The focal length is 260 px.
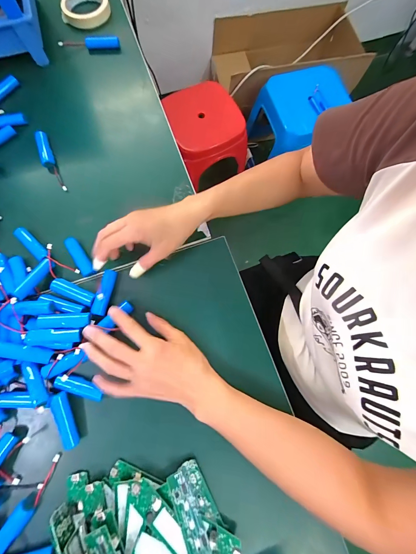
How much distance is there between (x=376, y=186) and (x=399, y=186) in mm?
27

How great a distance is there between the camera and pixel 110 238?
0.331m

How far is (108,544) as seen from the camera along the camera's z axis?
0.316 m

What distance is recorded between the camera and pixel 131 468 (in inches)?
14.04

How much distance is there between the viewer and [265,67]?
88.0cm

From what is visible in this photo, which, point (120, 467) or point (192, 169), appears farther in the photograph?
point (192, 169)

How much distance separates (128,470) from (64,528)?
84mm

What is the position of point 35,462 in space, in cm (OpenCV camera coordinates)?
(-22.8, 23.8, 35.7)

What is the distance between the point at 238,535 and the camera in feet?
1.163

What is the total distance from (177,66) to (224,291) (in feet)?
4.451

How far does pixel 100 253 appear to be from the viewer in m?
0.341

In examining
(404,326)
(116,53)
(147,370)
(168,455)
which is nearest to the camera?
(404,326)

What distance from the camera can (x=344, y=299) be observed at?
282 millimetres

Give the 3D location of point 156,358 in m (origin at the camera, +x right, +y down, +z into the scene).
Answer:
(-0.066, 0.098, 0.331)

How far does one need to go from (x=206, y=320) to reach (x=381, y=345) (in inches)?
8.95

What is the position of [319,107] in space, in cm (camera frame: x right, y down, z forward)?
(38.5, -59.6, 84.5)

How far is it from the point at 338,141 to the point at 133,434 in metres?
0.466

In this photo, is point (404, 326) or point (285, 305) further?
point (285, 305)

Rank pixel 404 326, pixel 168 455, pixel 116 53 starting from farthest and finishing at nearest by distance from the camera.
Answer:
1. pixel 116 53
2. pixel 168 455
3. pixel 404 326

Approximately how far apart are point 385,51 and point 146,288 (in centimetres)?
176.9

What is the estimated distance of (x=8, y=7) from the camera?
36.1 cm

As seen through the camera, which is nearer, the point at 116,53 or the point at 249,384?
the point at 249,384

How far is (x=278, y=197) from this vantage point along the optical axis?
0.424 m
